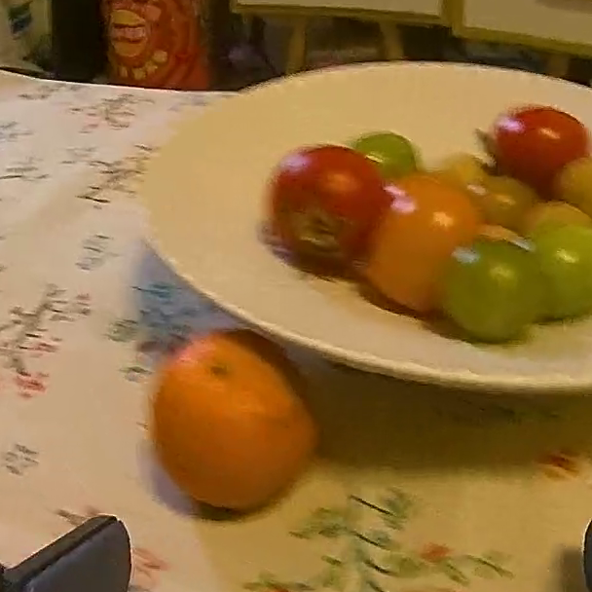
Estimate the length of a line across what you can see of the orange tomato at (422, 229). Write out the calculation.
Real size ≈ 3.9 cm
Edge pixels: (385, 297), (448, 183)
Apparent size = √((448 − 385)² + (297 − 183)²) = 130 px
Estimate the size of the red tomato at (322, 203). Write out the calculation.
Real size ≈ 3.7 cm
Edge pixels: (294, 255), (353, 150)
Apparent size = √((353 − 294)² + (255 − 150)²) = 120 px
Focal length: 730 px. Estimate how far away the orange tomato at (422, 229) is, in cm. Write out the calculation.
Depth = focal length × real size / apparent size = 730 × 3.9 / 130 = 21.9 cm
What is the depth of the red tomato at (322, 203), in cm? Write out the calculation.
Depth = focal length × real size / apparent size = 730 × 3.7 / 120 = 22.5 cm
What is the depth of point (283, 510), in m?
0.175
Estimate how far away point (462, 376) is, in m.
0.150
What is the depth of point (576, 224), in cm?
20.6
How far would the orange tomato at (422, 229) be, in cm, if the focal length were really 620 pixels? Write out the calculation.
Depth = focal length × real size / apparent size = 620 × 3.9 / 130 = 18.6 cm
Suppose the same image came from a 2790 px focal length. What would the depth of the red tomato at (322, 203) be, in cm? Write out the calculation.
Depth = focal length × real size / apparent size = 2790 × 3.7 / 120 = 86.0 cm
